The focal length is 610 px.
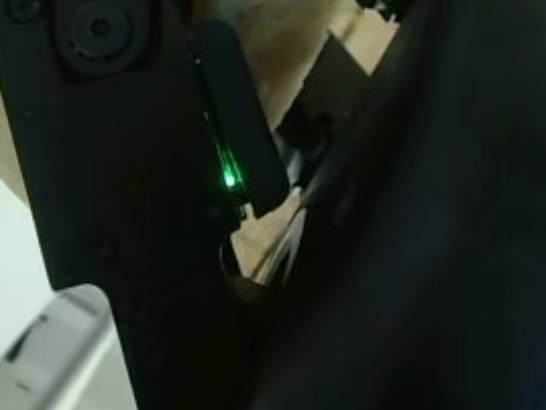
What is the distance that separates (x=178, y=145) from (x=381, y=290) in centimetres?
3.0

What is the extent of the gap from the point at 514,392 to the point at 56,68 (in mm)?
60

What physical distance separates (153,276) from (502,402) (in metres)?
0.04

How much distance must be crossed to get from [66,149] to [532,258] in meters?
0.05

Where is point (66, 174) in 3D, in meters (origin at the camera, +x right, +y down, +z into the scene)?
(-0.025, -0.004, 0.074)

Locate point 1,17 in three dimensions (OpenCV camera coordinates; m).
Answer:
(-0.034, -0.023, 0.073)

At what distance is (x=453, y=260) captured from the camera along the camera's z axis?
0.06 metres

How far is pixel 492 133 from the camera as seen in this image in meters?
0.06

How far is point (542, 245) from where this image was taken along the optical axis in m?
0.06

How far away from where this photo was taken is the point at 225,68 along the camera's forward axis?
0.259ft

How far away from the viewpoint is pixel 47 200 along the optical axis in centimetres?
7.5

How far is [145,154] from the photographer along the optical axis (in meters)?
0.07

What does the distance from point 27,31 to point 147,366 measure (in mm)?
42

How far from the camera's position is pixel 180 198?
0.244ft

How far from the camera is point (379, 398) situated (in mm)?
58

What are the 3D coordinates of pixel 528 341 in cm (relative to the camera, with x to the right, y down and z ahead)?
(2.2, 1.2, 5.7)

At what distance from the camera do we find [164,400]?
7.5 centimetres
